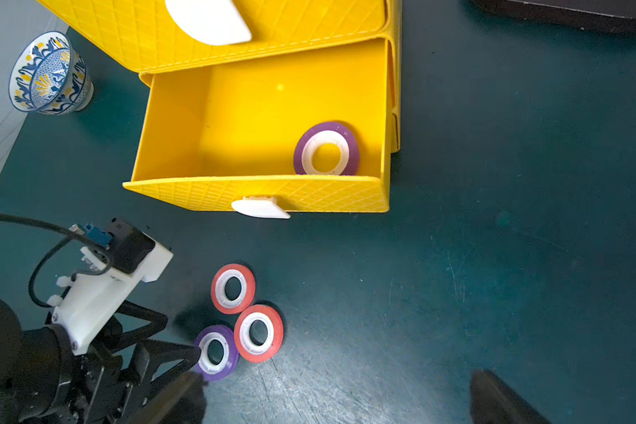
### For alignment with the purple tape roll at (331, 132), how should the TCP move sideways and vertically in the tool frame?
0.1 cm right, 4.4 cm up

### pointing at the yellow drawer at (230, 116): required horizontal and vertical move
11.4 cm left, 5.4 cm up

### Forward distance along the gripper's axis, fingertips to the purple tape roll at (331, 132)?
23.2 cm

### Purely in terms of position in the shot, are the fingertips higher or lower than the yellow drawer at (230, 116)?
lower

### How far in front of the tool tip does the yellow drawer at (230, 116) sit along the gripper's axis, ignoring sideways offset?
27.8 cm

